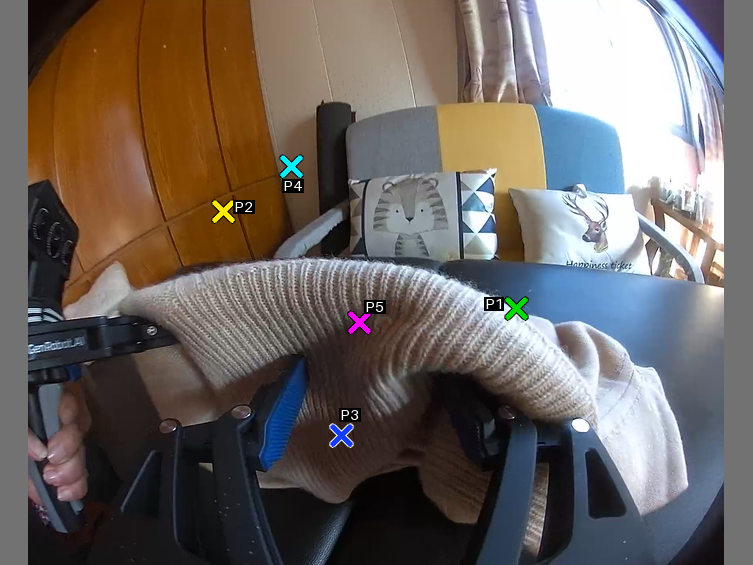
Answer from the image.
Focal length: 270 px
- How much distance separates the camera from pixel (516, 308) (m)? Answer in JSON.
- {"result_m": 0.300}
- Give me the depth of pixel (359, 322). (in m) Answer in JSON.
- {"result_m": 0.098}
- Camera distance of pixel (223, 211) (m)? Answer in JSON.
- {"result_m": 1.044}
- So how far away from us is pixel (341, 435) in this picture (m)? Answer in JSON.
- {"result_m": 0.112}
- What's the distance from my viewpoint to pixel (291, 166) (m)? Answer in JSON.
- {"result_m": 1.313}
